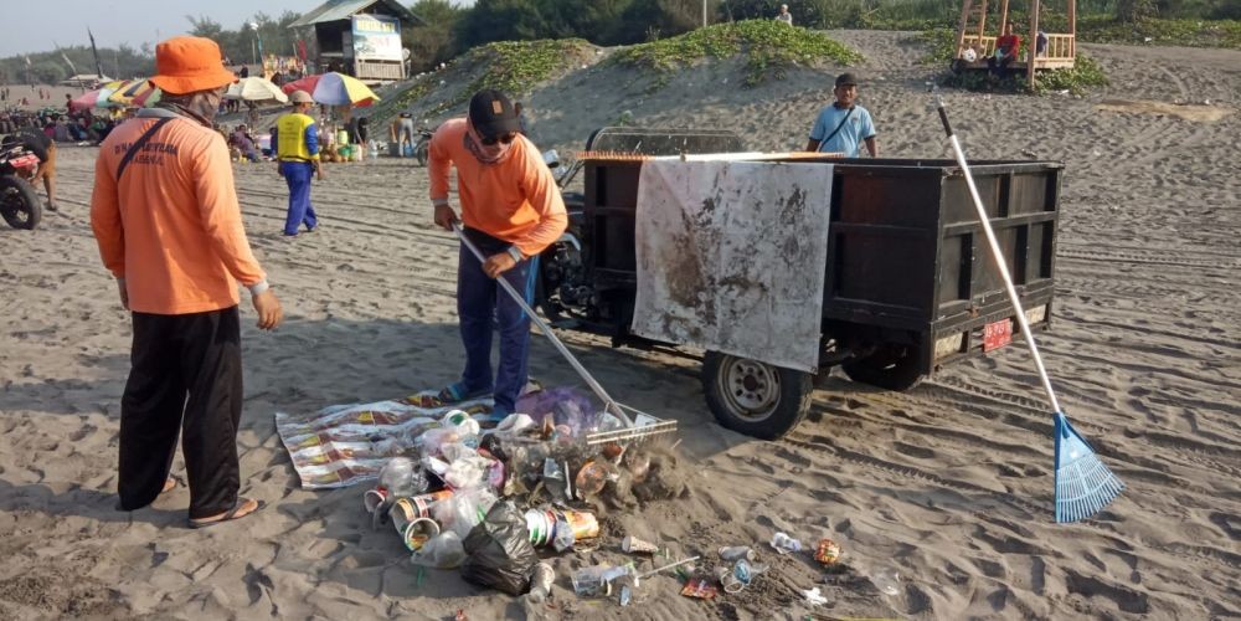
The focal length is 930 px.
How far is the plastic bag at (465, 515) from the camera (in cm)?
399.8
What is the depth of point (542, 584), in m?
3.662
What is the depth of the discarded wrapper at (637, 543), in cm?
400.8
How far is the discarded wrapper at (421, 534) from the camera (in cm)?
395.3
